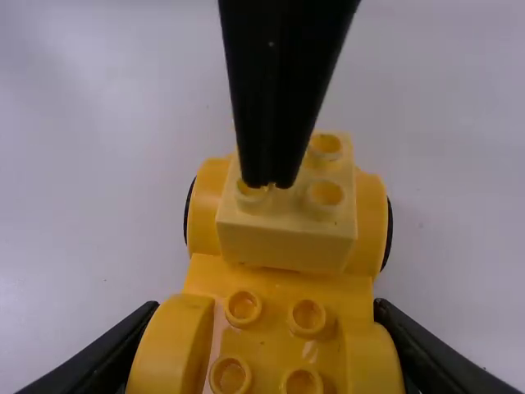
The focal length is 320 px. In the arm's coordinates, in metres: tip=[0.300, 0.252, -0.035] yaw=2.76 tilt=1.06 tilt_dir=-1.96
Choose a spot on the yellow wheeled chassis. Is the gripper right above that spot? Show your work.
Yellow wheeled chassis: at (275, 283)
Spot straight below the gripper: (265, 318)
Error right in the image ≈ 0.002 m
Error up in the image ≈ 0.005 m
Image right, in the arm's axes = (cos(yaw), sin(yaw)) = (cos(2.76), sin(2.76)) = (-0.928, 0.372)
Image up, in the arm's axes = (-sin(yaw), cos(yaw)) = (-0.372, -0.928)
Move = error right × image right + error up × image up = 0.002 × (-0.928, 0.372) + 0.005 × (-0.372, -0.928) = (-0.004, -0.004) m
Target = tip + move = (0.300, 0.252) + (-0.004, -0.004) = (0.296, 0.248) m
Distance to move = √((-0.004)² + (-0.004)²) = 0.006 m
Lined up (within 0.02 m)? 0.006 < 0.02, so yes
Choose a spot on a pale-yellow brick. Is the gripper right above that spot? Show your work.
Pale-yellow brick: at (287, 245)
Spot straight below the gripper: (265, 318)
Error right in the image ≈ 0.005 m
Error up in the image ≈ 0.009 m
Image right, in the arm's axes = (cos(yaw), sin(yaw)) = (cos(2.76), sin(2.76)) = (-0.928, 0.372)
Image up, in the arm's axes = (-sin(yaw), cos(yaw)) = (-0.372, -0.928)
Move = error right × image right + error up × image up = 0.005 × (-0.928, 0.372) + 0.009 × (-0.372, -0.928) = (-0.008, -0.006) m
Target = tip + move = (0.300, 0.252) + (-0.008, -0.006) = (0.292, 0.246) m
Distance to move = √((-0.008)² + (-0.006)²) = 0.010 m
Lined up (within 0.02 m)? 0.010 < 0.02, so yes
